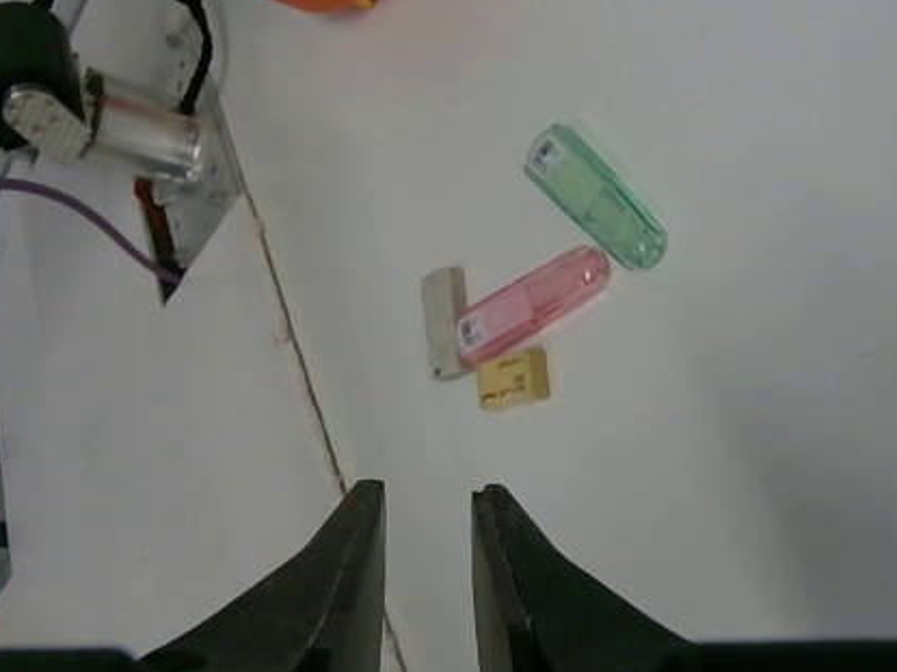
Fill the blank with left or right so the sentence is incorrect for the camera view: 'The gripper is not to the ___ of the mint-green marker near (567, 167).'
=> left
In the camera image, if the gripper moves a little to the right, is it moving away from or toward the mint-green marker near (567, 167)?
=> toward
